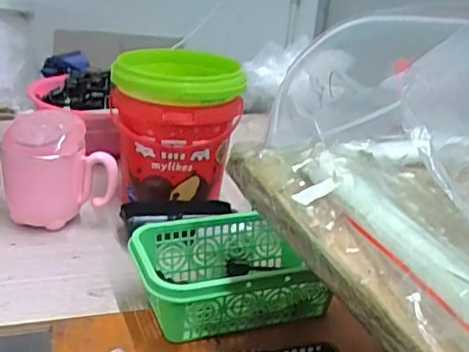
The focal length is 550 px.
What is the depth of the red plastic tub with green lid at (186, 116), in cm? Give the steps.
Edge pixels: (180, 48), (180, 201)
True size ~ 15.8 cm
Size in pixels = 201 - 48 = 153 px
Depth = focal length * true size / size in pixels = 550 * 15.8 / 153 = 56.8 cm
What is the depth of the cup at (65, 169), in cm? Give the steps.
Edge pixels: (58, 109), (58, 229)
True size ~ 11.8 cm
Size in pixels = 229 - 109 = 120 px
Depth = focal length * true size / size in pixels = 550 * 11.8 / 120 = 54.1 cm
